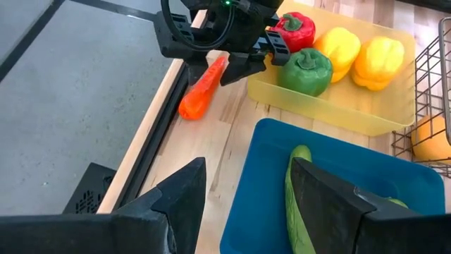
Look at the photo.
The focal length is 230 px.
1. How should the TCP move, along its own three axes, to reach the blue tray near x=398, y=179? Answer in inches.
In the gripper frame, the offset from the fingertips to the blue tray near x=398, y=179 is 10 inches to the right, 5 inches down and 8 inches forward.
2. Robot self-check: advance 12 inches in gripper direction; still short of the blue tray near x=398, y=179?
Nope.
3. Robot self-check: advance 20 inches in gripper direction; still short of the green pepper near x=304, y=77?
Nope.
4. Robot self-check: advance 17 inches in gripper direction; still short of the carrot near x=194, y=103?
Nope.
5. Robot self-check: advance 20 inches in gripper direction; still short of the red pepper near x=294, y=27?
Nope.
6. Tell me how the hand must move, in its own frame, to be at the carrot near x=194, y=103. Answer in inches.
Measured from the fingertips in the gripper's own frame, the carrot near x=194, y=103 lies 2 inches to the left, 1 inch down and 10 inches forward.
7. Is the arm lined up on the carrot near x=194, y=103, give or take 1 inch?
Nope.
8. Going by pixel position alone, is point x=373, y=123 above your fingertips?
Yep.
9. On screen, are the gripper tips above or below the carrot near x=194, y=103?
The gripper tips appear below the carrot near x=194, y=103 in the image.
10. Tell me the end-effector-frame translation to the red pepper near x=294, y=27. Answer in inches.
Shift 4 inches to the right, 3 inches up and 12 inches forward.
